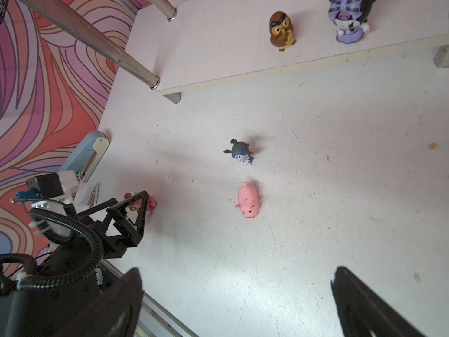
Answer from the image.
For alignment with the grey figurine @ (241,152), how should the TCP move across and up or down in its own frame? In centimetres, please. right 0.5 centimetres / down 4.2 centimetres
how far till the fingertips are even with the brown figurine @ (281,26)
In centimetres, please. about 24.4 centimetres
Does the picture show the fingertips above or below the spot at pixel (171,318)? above
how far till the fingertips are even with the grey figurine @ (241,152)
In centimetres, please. about 23.3 centimetres
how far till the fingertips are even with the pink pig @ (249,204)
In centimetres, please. about 18.8 centimetres
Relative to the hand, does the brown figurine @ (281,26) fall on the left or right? right
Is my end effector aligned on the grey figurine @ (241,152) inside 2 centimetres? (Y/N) N
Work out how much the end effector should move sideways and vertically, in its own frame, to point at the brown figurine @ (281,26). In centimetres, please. right 5.5 centimetres / up 11.8 centimetres
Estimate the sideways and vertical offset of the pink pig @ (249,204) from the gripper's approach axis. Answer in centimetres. right 1.8 centimetres / down 10.2 centimetres
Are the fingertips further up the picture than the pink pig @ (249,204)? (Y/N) N
